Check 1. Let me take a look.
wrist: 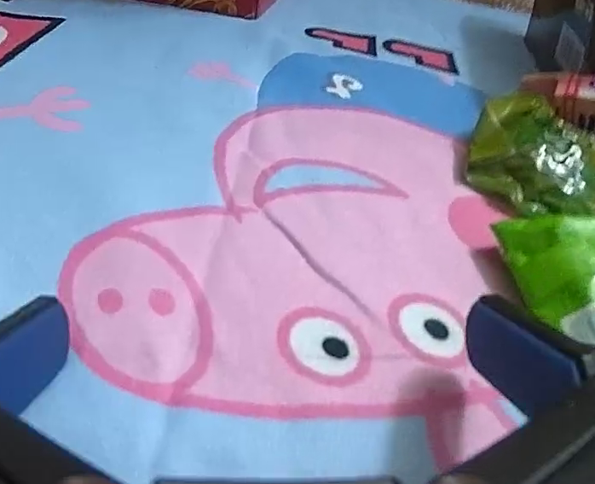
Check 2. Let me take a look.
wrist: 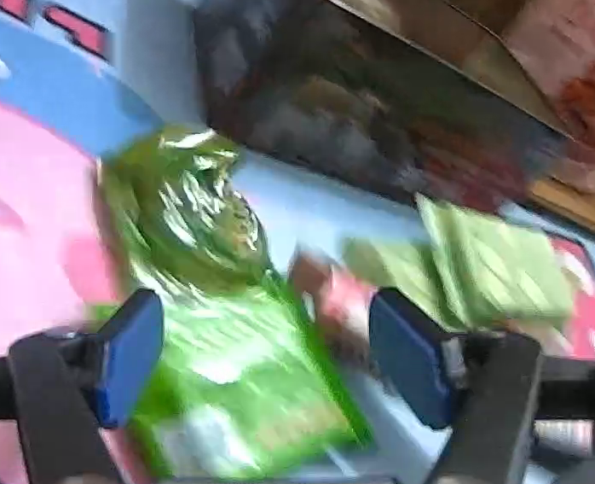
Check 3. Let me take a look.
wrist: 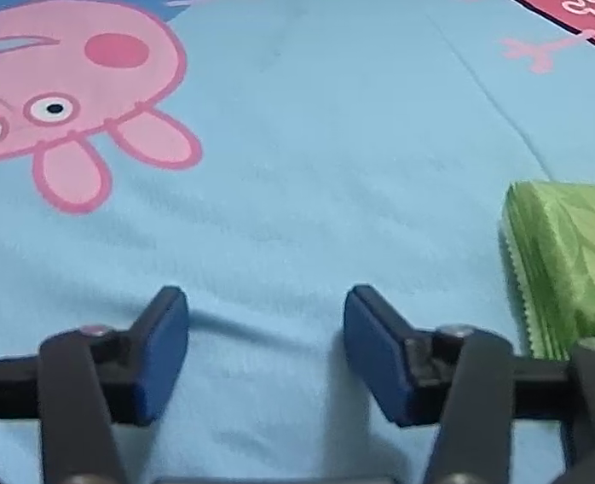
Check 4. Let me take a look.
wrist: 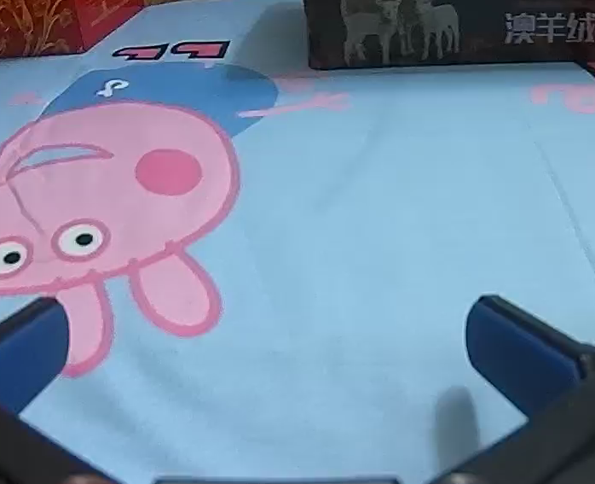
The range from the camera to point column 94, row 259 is 213 mm.
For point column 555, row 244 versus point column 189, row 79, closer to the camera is point column 555, row 244.
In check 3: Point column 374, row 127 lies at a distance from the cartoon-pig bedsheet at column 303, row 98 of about 32 mm.
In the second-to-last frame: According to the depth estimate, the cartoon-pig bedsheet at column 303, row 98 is 238 mm from the camera.
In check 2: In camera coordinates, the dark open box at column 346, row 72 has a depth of 273 mm.
